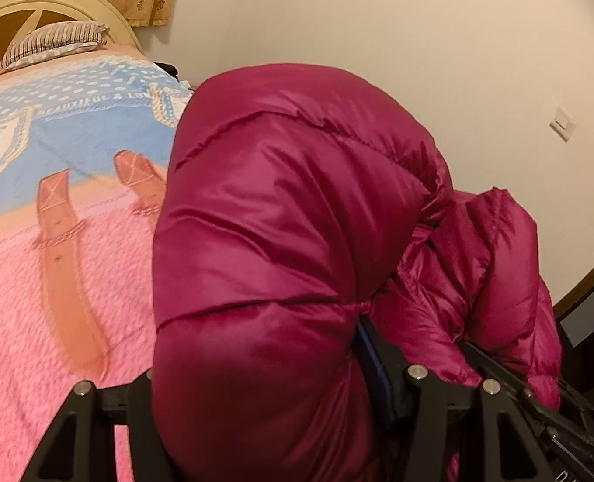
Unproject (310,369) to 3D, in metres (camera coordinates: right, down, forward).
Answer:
(0.004, 0.038, 0.073)

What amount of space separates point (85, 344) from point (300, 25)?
4.760ft

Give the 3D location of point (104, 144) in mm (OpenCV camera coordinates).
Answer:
(-259, -136, 280)

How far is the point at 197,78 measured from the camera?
1521 millimetres

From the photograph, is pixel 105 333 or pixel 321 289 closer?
pixel 321 289

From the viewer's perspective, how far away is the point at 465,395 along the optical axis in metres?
0.07

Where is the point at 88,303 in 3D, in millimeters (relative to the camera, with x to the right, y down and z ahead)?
(-146, 43, 144)

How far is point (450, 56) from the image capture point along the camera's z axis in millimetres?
665

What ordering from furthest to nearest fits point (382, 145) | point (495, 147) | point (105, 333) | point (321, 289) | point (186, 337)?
point (495, 147), point (105, 333), point (382, 145), point (321, 289), point (186, 337)

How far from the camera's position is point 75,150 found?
253 mm

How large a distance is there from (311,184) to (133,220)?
0.19 meters

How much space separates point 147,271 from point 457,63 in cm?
104.8

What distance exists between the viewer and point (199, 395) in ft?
0.19

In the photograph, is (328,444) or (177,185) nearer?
(328,444)

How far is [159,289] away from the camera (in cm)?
7.7

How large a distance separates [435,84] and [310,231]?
3.283 ft

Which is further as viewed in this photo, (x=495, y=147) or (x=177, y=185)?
(x=495, y=147)

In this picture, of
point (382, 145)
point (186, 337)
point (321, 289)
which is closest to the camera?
point (186, 337)

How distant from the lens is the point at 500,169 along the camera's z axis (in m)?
0.70

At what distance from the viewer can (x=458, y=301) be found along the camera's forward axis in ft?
0.42

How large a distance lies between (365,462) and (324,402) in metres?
0.03

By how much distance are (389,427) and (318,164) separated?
0.302 ft

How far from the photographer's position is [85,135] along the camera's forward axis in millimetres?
279
